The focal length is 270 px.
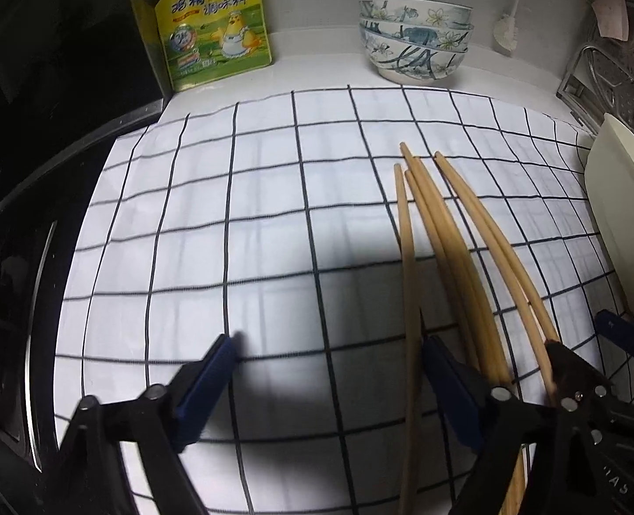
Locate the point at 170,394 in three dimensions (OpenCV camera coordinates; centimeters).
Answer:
(-4.7, 4.2, 6.7)

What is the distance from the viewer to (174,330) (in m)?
0.119

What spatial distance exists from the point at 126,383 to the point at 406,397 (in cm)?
14.1

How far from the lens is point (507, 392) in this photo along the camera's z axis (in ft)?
0.201

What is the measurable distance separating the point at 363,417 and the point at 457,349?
0.055 m

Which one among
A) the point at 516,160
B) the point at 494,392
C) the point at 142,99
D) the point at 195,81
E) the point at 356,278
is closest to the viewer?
the point at 494,392

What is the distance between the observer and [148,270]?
13.5cm

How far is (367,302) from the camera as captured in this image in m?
0.125

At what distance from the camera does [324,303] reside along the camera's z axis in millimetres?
126

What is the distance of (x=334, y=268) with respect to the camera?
0.134 meters

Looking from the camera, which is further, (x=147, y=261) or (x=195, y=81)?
(x=195, y=81)

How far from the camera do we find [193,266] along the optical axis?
13.6 centimetres

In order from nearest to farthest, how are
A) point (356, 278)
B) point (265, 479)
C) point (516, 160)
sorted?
point (265, 479)
point (356, 278)
point (516, 160)

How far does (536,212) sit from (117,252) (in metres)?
0.295

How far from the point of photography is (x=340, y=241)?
0.141m

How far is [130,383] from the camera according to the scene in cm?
10.4

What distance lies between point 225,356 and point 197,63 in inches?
12.40

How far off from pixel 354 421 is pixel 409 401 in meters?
0.026

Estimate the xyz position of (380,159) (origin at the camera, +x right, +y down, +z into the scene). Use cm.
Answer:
(4.2, -6.7, 16.9)

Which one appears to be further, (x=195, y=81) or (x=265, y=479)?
(x=195, y=81)

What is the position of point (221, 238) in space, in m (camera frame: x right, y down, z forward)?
(-0.053, -0.011, 0.144)

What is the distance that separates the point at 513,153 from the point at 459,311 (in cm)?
17.0

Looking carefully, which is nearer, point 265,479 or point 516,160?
point 265,479
